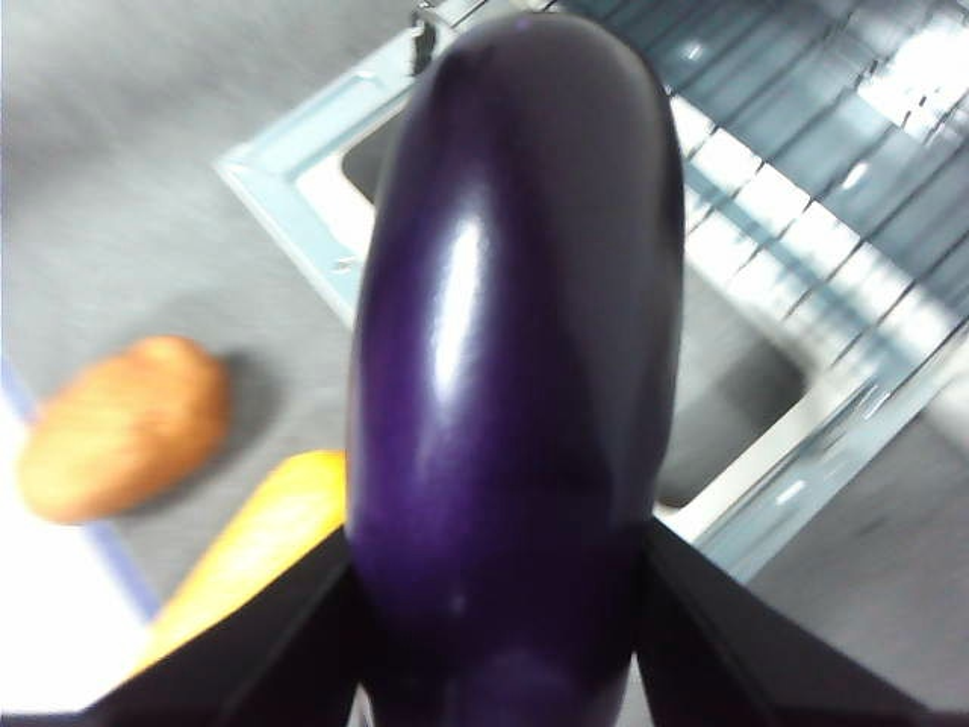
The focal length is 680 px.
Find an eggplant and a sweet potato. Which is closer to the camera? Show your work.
Eggplant: at (517, 364), depth ≈ 7.7 cm
Sweet potato: at (130, 427), depth ≈ 27.9 cm
Compare the depths: 7.7 < 27.9
Closer: eggplant
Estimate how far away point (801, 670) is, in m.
0.071
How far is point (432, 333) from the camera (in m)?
0.078
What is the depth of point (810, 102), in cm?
32.2
